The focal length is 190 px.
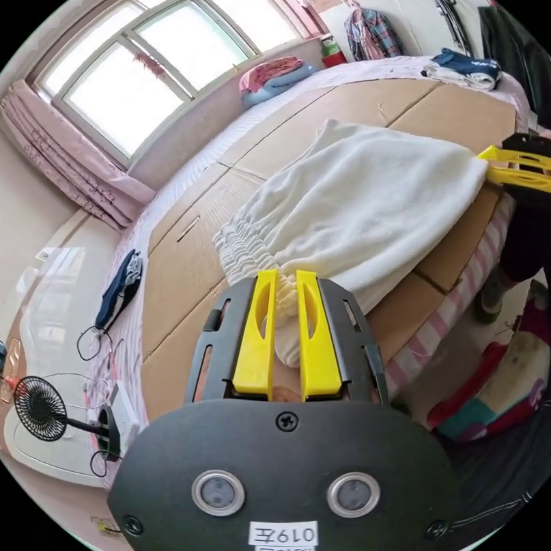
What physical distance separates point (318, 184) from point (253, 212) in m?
0.148

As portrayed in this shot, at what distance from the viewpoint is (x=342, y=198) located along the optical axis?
29.3 cm

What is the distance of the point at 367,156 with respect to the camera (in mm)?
287

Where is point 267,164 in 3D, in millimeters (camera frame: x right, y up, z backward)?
(-28, 381, -599)

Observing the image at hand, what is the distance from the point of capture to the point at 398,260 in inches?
8.00

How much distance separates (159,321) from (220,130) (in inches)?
102.70

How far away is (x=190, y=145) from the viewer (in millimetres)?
2076

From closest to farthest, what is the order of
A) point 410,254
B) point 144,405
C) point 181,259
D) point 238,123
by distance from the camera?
1. point 410,254
2. point 144,405
3. point 181,259
4. point 238,123

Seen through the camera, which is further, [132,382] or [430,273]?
[132,382]

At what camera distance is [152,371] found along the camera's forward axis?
425mm

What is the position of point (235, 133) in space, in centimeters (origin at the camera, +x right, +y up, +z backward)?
(-35.8, 122.6, -137.6)

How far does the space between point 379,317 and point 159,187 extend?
2.869 m

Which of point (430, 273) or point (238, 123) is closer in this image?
point (430, 273)

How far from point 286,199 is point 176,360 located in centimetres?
43.2

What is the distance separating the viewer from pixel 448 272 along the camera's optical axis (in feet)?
0.650

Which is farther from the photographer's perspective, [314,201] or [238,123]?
[238,123]

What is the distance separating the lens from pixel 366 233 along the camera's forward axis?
0.779 ft

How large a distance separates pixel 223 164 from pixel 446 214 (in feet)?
3.448

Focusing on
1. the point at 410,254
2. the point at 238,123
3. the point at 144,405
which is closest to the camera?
the point at 410,254

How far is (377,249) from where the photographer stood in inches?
8.87

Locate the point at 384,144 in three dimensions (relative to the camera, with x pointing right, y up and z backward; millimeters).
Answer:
(205, 248, -276)

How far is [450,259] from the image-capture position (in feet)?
0.663

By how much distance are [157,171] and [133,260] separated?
1921mm
